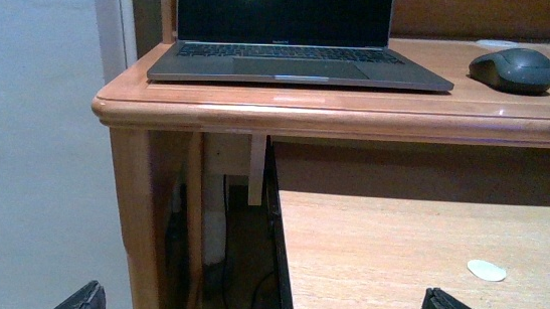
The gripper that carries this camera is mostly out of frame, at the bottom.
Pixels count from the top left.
**Would the hand remain short of the mouse following a 100 mm forward move along its axis? True or false?**
true

**To center the gripper on the mouse, go left or right? Reply in plain English.**
Compared with the jaws, the mouse is off to the right.

